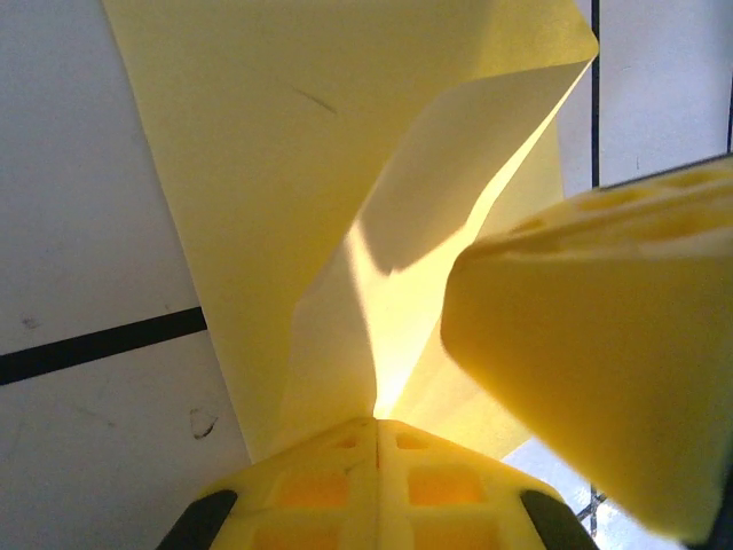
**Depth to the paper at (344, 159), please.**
83 millimeters

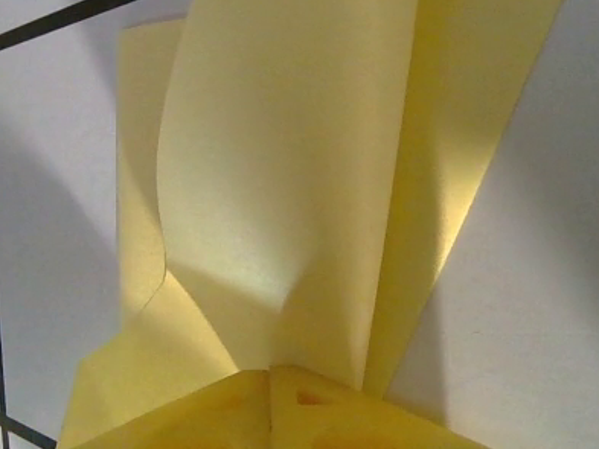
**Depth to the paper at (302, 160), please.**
84 millimeters

